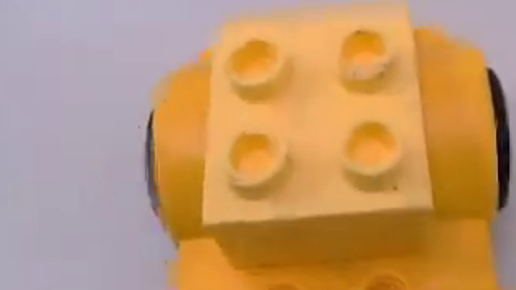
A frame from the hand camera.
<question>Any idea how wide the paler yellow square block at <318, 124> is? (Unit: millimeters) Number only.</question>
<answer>31</answer>
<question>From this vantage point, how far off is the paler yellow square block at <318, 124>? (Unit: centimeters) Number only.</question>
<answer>9.4</answer>
